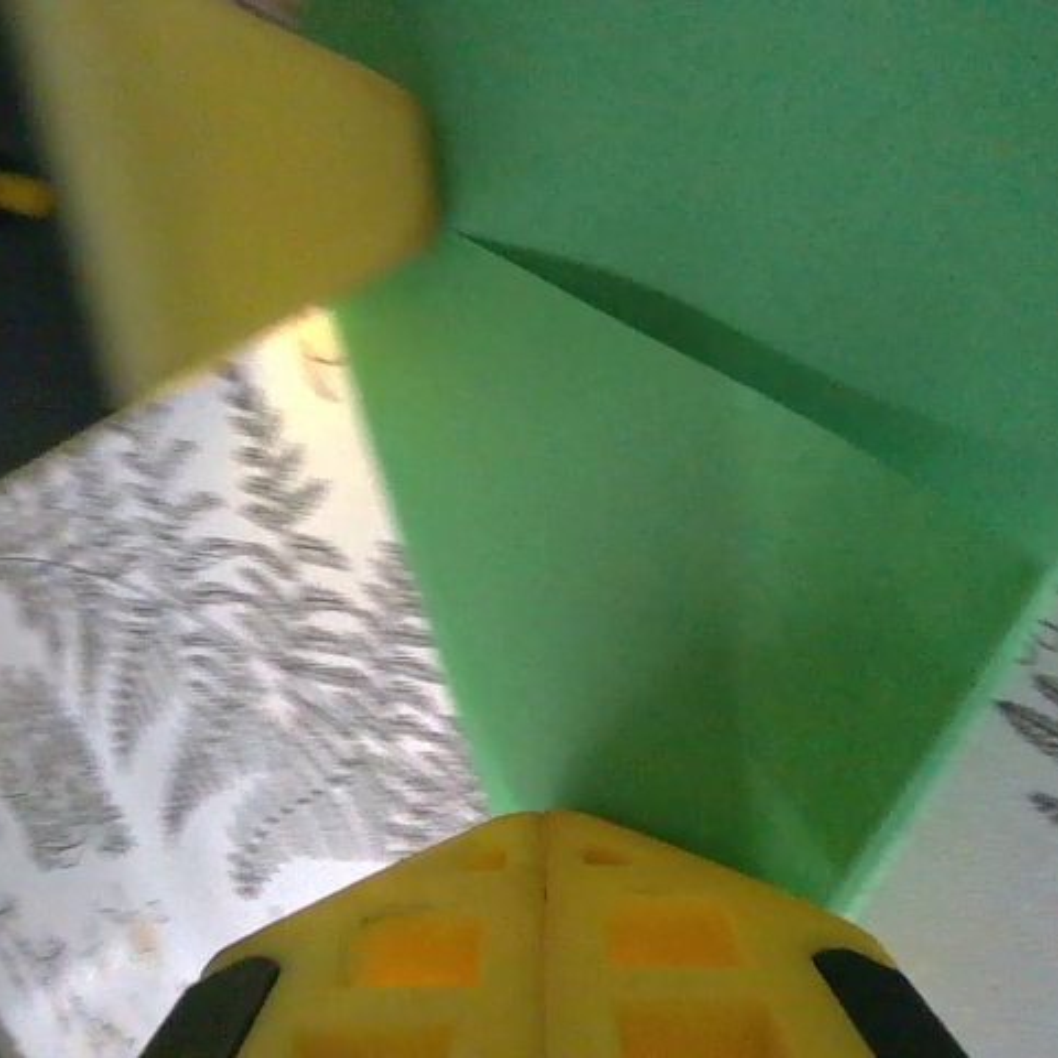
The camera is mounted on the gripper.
How wide is the green paper at (715, 629), for grasping purposes? Tell me briefly.
Answer: The physical width of the green paper at (715, 629) comes out to 6.5 cm.
